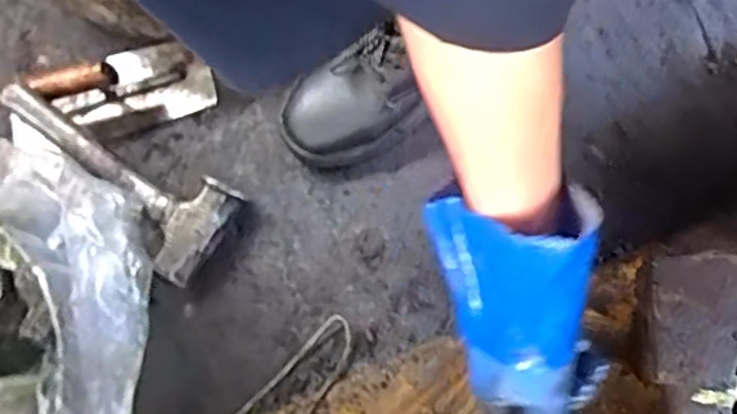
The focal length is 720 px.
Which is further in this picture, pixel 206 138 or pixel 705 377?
pixel 206 138

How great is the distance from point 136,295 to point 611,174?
0.405 meters

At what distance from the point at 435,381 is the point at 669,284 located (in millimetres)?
221

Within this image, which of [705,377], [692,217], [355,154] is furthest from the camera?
[355,154]

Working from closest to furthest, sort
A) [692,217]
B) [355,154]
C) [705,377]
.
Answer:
1. [705,377]
2. [692,217]
3. [355,154]

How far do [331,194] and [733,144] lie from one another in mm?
381

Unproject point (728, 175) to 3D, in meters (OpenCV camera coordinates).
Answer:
(0.331, -0.028, 0.608)

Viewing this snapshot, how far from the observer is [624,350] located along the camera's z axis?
23.20 inches

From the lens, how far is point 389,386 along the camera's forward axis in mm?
631

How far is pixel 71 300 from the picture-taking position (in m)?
0.534

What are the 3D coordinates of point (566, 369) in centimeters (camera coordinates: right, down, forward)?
(13.2, 10.7, 46.3)

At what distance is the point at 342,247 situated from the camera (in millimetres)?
680

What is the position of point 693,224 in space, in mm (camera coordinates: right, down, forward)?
(294, 17, 604)

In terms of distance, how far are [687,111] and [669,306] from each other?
0.233 m

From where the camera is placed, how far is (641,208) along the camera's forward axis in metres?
0.626

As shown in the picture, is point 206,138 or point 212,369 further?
point 206,138

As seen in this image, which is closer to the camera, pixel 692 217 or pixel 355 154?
pixel 692 217

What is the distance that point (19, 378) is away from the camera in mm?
638

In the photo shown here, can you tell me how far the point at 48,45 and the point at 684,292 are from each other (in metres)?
0.683

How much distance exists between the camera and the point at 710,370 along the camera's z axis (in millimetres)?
482

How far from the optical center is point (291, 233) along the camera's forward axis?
2.277ft

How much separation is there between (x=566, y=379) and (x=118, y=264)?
327mm

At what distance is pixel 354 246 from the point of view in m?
0.677
